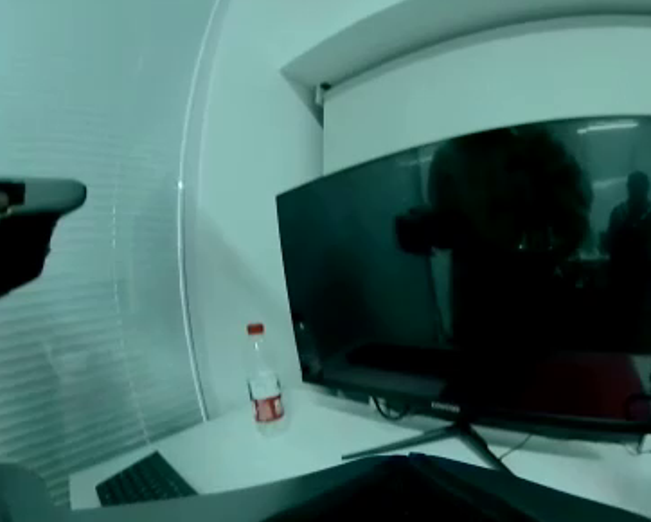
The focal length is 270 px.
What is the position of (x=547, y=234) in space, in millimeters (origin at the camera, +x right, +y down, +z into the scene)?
(222, -39, 223)

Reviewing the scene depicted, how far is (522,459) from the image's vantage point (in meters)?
0.260

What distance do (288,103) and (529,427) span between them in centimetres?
111.4

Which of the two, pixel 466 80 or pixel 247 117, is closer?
pixel 466 80

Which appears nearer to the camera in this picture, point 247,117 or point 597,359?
point 597,359

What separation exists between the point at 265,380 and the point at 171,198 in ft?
1.595

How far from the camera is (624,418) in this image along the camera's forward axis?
0.473 ft

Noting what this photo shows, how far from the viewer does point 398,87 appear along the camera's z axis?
29.25 inches

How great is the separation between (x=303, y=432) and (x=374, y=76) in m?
0.985

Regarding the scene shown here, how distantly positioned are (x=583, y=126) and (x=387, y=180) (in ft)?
0.790

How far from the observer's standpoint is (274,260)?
2.734 feet

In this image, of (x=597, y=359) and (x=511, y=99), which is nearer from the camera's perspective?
(x=597, y=359)

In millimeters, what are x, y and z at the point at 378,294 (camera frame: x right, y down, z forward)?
(73, 46, 380)

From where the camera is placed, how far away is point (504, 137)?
256 millimetres

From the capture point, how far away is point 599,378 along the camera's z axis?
0.567 ft

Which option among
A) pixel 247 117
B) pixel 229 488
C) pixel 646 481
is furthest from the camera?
pixel 247 117

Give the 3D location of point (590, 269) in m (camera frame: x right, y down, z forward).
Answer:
(0.257, -0.007, 0.190)

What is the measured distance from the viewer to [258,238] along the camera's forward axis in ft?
2.638

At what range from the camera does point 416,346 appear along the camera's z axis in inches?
13.38

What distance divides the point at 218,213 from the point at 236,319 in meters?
0.272

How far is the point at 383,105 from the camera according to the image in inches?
30.38

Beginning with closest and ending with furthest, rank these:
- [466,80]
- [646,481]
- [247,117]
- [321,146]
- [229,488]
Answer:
[646,481] → [229,488] → [466,80] → [247,117] → [321,146]

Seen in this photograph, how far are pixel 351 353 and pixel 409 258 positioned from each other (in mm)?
189
